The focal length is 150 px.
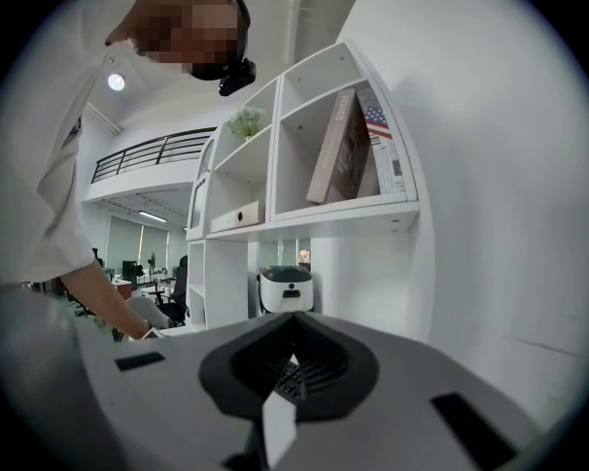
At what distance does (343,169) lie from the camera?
273mm

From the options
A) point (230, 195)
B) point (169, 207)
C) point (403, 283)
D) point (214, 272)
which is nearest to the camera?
point (403, 283)

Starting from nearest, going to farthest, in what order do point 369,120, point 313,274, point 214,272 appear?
point 369,120
point 214,272
point 313,274

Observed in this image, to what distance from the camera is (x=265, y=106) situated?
552mm

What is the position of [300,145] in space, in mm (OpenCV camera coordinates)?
(20, -294, 432)

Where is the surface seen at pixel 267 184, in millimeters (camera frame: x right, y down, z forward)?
(-68, -132, 359)

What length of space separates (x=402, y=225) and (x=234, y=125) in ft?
2.568

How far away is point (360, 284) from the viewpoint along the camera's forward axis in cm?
74.2

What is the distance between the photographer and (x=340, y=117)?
23.9cm

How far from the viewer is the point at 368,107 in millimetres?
213

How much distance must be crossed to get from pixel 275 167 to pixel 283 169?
0.91 inches

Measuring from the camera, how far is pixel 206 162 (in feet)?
2.325

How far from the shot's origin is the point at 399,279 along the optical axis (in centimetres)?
46.5

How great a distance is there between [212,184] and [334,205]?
603mm

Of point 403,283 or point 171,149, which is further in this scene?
point 171,149

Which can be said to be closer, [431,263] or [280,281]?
[431,263]

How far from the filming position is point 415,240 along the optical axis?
0.743ft

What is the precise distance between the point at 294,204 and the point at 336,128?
0.679ft

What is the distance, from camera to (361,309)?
69.9cm

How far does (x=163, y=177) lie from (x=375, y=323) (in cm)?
346.7

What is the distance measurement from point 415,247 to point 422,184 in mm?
128

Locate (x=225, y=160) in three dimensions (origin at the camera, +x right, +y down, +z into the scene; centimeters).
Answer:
(-29.4, -31.7, 54.8)

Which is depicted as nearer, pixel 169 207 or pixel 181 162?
pixel 181 162
